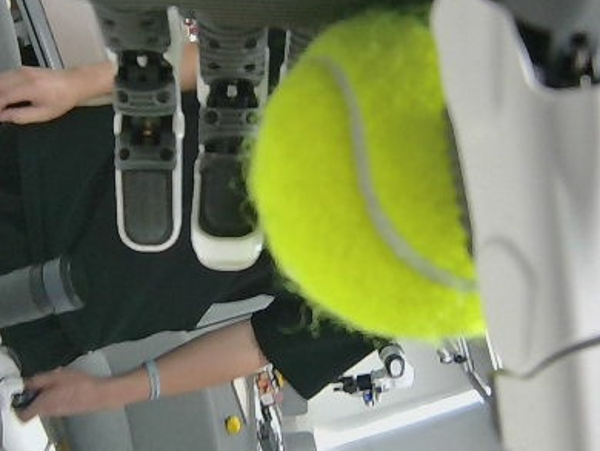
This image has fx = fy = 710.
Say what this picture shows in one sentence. A robotic hand is close to a bright yellow-green tennis ball, with a person in dark clothing behind it.
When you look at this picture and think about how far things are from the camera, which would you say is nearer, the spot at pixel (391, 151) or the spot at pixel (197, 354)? the spot at pixel (391, 151)
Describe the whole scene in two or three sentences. A fuzzy yellow-green tennis ball sits by the grey and white fingers of a robotic hand. Behind it, a person in dark clothing has both forearms in view, one with a light-coloured band at the wrist. Other equipment and a bright strip of light are visible in the background.
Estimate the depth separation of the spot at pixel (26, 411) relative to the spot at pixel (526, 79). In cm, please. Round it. 106 cm
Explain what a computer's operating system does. It manages the computer's hardware and lets other programs run on it.
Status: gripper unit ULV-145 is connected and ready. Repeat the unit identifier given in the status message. ULV-145
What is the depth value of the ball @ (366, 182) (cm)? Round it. 15 cm
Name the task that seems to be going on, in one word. Grasping
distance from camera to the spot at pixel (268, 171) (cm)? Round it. 16 cm
